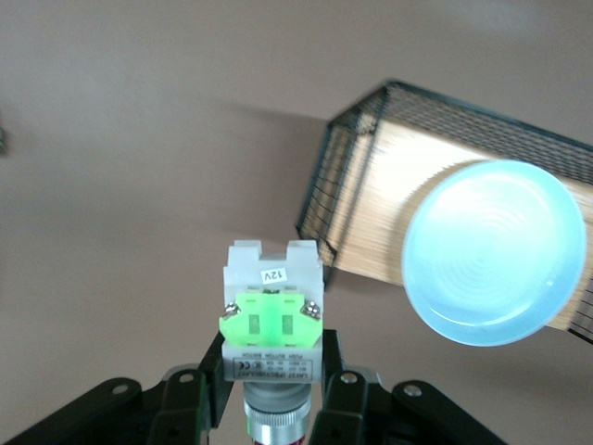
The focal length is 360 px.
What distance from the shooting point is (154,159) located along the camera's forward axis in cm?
47.9

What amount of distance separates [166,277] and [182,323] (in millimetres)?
72

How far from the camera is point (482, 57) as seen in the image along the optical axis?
0.480m

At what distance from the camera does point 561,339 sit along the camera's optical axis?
0.566 m

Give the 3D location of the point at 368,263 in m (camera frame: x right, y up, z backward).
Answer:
(0.069, -0.037, -0.361)

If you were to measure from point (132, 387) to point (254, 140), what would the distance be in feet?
1.339

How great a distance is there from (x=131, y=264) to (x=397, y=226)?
14.50 inches

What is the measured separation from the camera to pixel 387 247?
14.14 inches

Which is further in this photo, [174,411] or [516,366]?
[516,366]

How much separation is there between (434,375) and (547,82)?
0.458 meters

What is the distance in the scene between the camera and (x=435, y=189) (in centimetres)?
32.9

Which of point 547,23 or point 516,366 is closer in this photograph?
point 547,23

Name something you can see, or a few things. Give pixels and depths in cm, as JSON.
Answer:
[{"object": "red button", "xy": [272, 320], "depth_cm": 13.1}]

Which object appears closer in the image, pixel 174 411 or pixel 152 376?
pixel 174 411

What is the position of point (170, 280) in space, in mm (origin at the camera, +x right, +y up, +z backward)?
(-184, -77, -510)

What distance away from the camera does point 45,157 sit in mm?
470

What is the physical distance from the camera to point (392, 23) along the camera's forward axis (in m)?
0.466

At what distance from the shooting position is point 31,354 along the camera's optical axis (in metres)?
0.516
